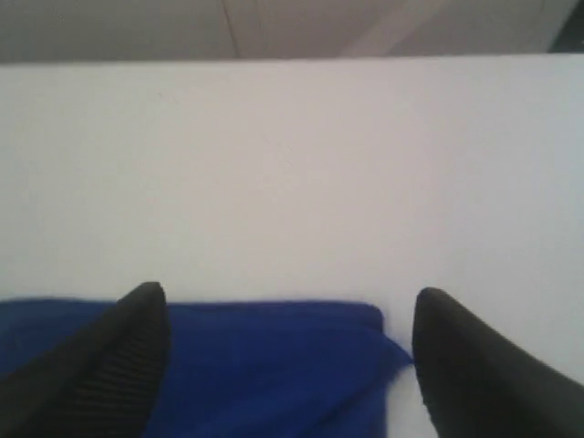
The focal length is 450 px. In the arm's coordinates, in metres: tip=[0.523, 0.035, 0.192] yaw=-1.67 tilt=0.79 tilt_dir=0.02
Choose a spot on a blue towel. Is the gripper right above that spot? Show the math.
Blue towel: pixel (256, 366)
Where the gripper would land: (317, 369)
Offset right in the picture ≈ -0.039 m
Offset up in the picture ≈ 0.001 m
Picture right, in the arm's axes = (cos(yaw), sin(yaw)) = (cos(-1.67), sin(-1.67)) = (-0.099, -0.995)
Picture up, in the arm's axes = (-sin(yaw), cos(yaw)) = (0.995, -0.099)
Move = offset right × picture right + offset up × picture up = -0.039 × (-0.099, -0.995) + 0.001 × (0.995, -0.099) = (0.005, 0.039) m
Goal = tip + move = (0.523, 0.035) + (0.005, 0.039) = (0.528, 0.074) m
Length of the move = √(0.005² + 0.039²) = 0.039 m
Lined up (within 0.02 m)? 0.039 ≥ 0.02, so no
